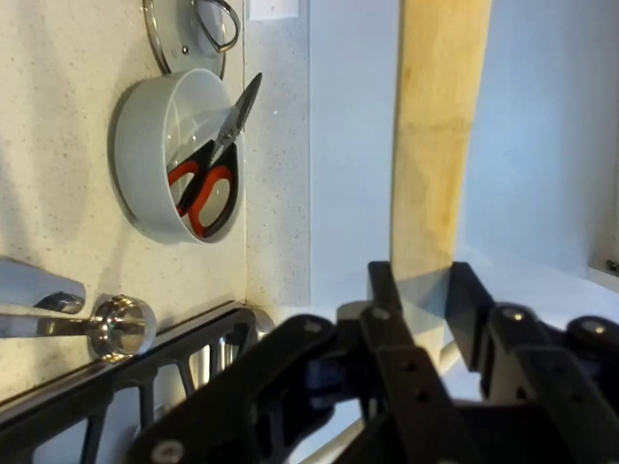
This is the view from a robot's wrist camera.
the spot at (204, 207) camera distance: 19 inches.
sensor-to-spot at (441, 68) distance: 5 inches.
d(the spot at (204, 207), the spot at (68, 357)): 7 inches.
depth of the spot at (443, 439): 3 inches.
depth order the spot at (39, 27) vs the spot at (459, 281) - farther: The spot at (39, 27).
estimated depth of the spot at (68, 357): 15 inches.
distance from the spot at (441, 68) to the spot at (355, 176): 23 inches.
